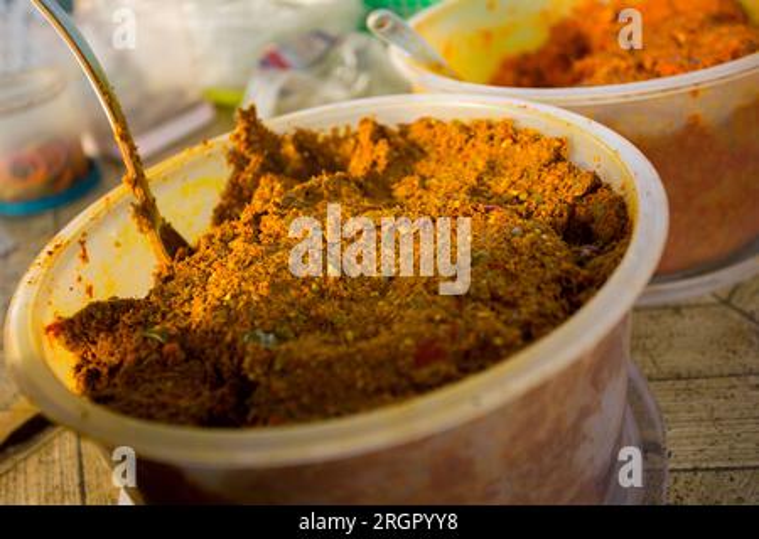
<question>Roughly how far is point (x=518, y=255) from the plastic container at (x=390, y=445) in the actual scene? Tell me briefly.</question>
<answer>It comes to 0.111 m.</answer>
<question>What is the depth separation between point (x=518, y=255) and point (x=692, y=133), the farther of the two? Tell me briefly.</question>
<answer>0.129 m more distance.</answer>
<question>Depth of the plastic container at (x=390, y=445) from the viewer? Tell me briefly.</question>
<answer>Somewhere near 0.413 m.</answer>
<question>What is the Euclidean distance between point (x=692, y=133) and point (x=380, y=310)? Tell me briefly.</question>
<answer>I'd say 0.229 m.</answer>
<question>Is point (x=380, y=310) at less than 0.64 m from the camera? Yes or no?</question>
<answer>Yes</answer>
